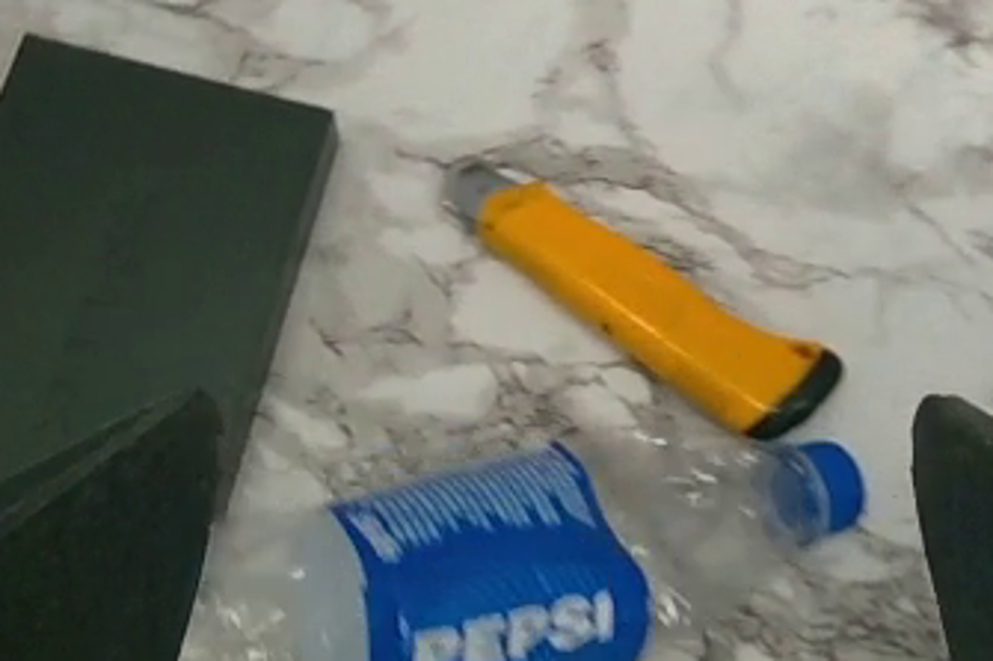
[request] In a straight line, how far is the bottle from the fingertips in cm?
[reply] 14.9 cm
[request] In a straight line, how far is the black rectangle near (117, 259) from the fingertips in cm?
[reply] 24.5 cm
